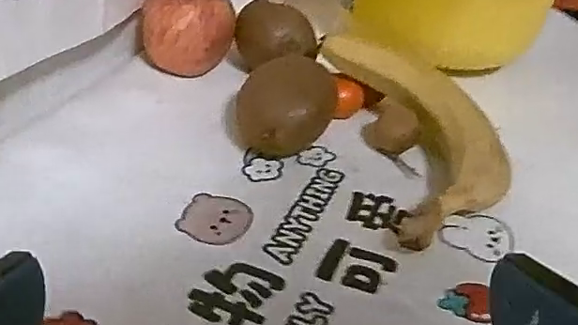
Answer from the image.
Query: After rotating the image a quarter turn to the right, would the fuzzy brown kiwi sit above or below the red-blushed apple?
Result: Below.
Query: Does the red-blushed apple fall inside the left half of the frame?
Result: Yes.
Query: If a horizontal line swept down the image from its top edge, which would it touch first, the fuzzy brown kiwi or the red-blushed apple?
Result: The red-blushed apple.
